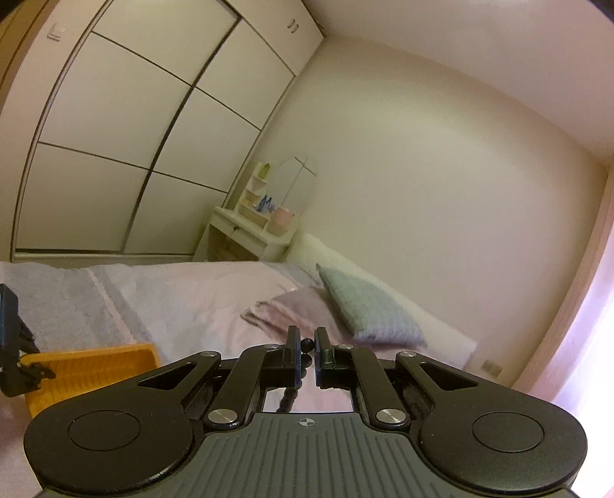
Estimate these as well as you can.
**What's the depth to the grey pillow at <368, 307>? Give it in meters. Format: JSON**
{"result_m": 1.01}

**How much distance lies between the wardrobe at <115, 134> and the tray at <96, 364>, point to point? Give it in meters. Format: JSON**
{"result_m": 1.49}

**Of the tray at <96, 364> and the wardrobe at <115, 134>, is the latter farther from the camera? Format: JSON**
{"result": true}

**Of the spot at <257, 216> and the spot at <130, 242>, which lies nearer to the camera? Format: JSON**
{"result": "spot at <130, 242>"}

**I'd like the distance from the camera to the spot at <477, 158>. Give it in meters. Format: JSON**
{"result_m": 1.77}

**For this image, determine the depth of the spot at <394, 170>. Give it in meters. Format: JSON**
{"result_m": 2.02}

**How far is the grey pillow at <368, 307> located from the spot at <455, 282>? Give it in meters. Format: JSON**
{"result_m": 1.21}

